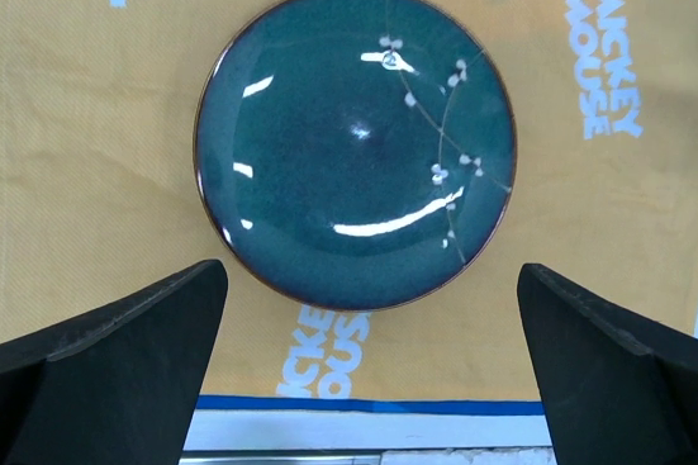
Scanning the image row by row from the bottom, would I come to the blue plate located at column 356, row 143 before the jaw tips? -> no
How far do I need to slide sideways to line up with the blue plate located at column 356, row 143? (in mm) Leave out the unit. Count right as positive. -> -19
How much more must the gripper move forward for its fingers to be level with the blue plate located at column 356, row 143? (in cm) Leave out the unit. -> 17.3
